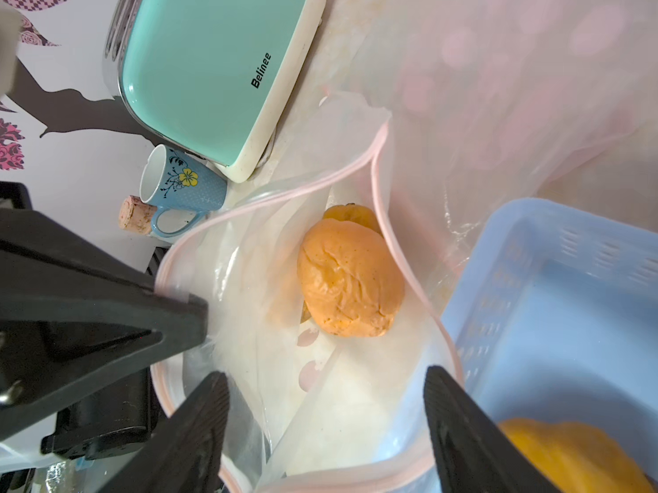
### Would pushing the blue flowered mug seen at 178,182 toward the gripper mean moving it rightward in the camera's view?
yes

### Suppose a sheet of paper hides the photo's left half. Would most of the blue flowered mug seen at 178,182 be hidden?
yes

